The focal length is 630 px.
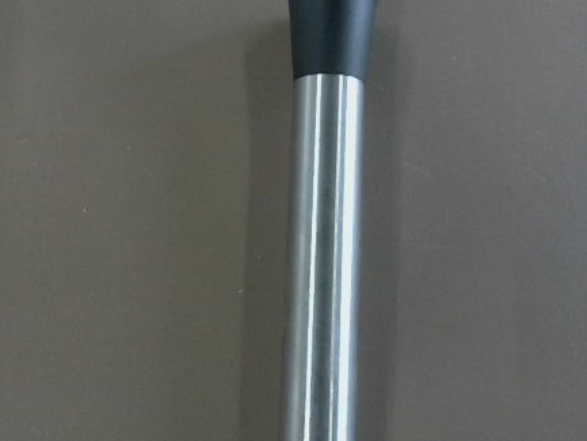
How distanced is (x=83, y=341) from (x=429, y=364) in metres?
0.120

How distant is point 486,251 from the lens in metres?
0.228

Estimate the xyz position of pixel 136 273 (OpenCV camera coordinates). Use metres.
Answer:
(-0.055, 0.018, 0.223)

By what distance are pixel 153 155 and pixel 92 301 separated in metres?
0.055

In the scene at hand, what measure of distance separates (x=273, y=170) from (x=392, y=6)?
0.078 m

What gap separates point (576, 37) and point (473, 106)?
1.95 inches

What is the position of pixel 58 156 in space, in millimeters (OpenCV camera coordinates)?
(-84, -23, 226)

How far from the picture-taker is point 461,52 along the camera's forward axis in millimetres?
235

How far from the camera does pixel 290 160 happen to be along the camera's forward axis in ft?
0.717

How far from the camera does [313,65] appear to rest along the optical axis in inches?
8.34

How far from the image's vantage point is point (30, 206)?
224mm

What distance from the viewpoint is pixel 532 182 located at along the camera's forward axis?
0.231 meters

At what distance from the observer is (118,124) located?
228mm

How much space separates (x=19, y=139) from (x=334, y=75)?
11.5 centimetres

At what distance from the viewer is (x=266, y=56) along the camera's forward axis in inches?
9.14

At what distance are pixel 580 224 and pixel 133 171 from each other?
0.536 ft

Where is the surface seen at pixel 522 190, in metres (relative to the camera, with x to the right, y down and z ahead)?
(0.084, -0.011, 0.230)

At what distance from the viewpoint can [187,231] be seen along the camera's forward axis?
225 millimetres
